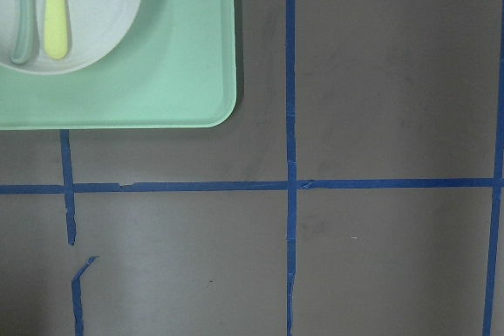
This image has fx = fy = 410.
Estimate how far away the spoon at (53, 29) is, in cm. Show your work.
True size ≈ 2.3 cm
Opposite edges: (44, 29), (67, 29)
Size in pixels = 67 - 44 = 23 px
Depth = focal length × true size / size in pixels = 410 × 2.3 / 23 = 41.0 cm
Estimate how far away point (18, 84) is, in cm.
41.7
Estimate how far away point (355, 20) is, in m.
0.427
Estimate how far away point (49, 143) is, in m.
0.429
